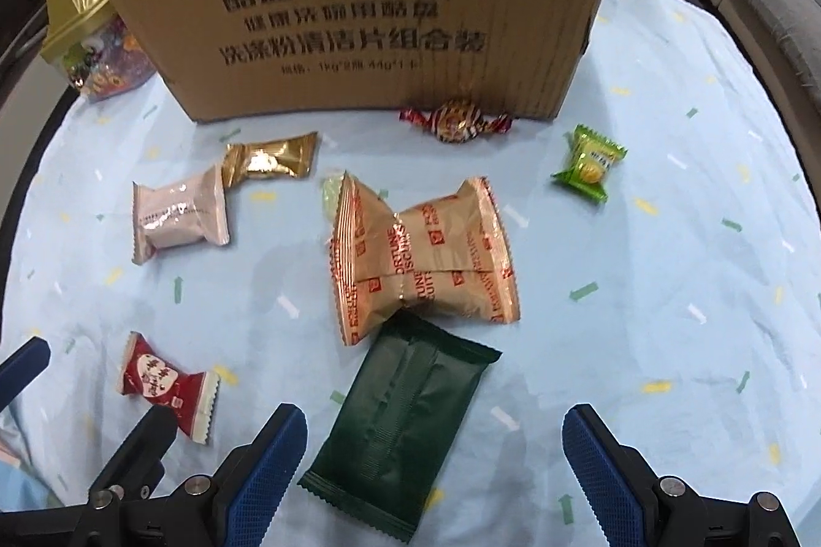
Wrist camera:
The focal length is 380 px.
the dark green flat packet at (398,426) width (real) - 4.8 cm
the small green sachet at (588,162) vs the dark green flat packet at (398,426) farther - the small green sachet
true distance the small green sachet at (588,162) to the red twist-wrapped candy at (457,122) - 7.0 cm
